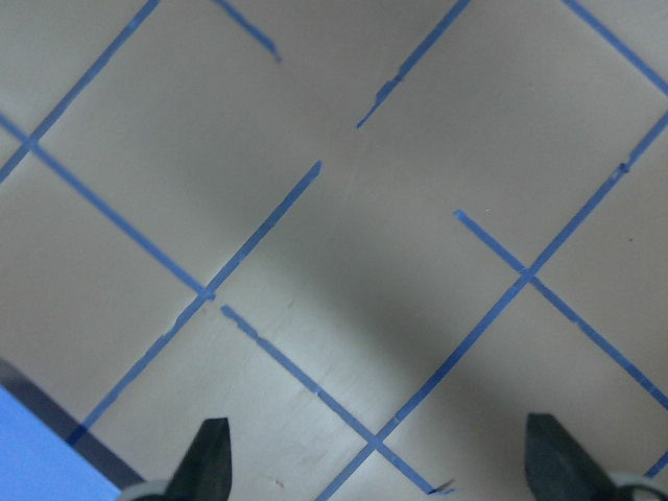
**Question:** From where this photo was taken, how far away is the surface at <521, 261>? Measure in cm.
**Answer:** 50.1 centimetres

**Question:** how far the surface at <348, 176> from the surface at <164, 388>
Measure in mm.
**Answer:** 293 millimetres

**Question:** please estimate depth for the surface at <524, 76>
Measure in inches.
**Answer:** 19.5 inches

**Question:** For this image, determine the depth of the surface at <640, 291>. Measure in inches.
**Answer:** 19.8 inches

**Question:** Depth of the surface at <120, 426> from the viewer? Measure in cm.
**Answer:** 50.4 centimetres

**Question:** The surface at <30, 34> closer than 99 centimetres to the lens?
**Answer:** yes

